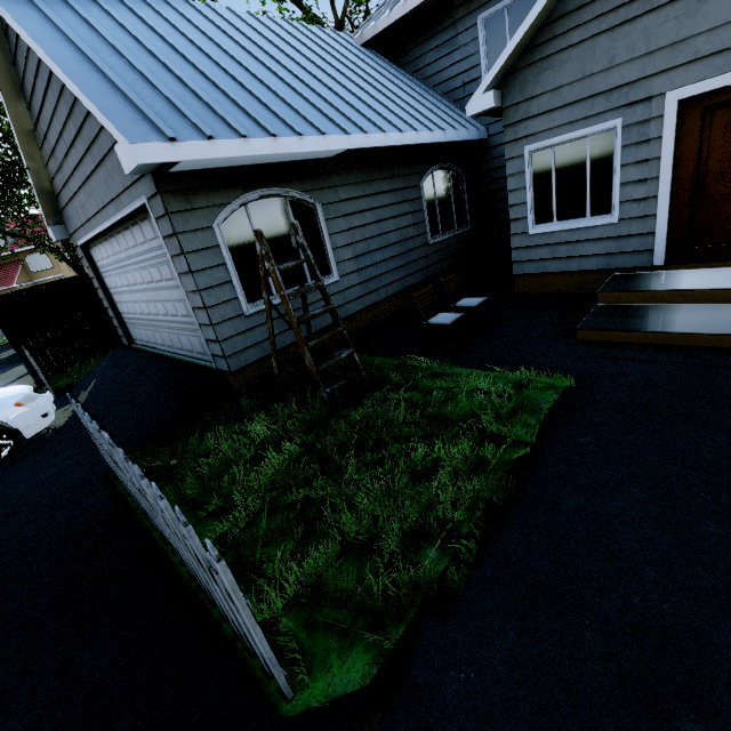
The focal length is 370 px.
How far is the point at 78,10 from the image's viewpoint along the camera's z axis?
5.17m

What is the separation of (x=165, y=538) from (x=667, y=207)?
740cm

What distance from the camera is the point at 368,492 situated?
303cm

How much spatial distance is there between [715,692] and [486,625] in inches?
37.8

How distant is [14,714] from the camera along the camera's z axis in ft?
7.29

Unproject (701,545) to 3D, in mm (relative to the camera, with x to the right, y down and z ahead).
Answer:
(1954, 1045, 2123)

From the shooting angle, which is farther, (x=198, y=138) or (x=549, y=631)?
(x=198, y=138)

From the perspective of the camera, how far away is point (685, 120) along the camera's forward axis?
15.6 feet

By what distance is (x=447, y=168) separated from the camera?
29.1 ft

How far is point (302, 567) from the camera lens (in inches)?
106

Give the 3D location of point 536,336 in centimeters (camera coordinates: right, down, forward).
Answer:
(246, -42, 526)

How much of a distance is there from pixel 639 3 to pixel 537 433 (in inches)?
222

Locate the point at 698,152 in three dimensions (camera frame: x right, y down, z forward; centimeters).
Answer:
(440, -281, 483)

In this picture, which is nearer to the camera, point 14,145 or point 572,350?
point 572,350

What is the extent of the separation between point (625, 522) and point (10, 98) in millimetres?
10567

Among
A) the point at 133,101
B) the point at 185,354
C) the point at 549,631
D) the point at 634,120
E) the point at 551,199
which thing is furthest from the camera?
the point at 185,354

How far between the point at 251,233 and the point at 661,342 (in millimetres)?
5588

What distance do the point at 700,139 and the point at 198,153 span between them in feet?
21.0

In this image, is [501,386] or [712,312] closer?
[501,386]

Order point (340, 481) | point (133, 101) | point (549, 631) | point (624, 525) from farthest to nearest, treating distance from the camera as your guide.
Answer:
point (133, 101)
point (340, 481)
point (624, 525)
point (549, 631)

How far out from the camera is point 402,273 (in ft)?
26.4

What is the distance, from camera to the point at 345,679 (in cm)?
199

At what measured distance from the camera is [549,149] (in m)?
5.88
